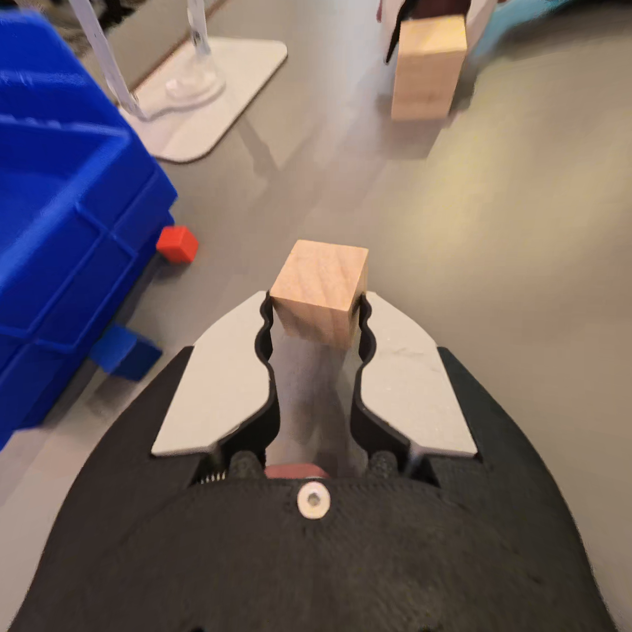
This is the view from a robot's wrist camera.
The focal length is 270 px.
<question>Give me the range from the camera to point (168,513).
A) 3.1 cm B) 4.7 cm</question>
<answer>B) 4.7 cm</answer>
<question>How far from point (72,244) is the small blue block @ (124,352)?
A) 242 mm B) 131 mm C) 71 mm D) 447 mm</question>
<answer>C) 71 mm</answer>
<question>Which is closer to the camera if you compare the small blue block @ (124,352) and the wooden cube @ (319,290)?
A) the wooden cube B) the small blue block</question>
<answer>A) the wooden cube</answer>
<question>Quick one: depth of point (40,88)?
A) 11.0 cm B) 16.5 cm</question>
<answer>B) 16.5 cm</answer>
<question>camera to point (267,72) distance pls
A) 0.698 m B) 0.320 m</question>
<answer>B) 0.320 m</answer>
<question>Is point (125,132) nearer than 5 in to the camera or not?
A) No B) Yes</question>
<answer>A) No</answer>
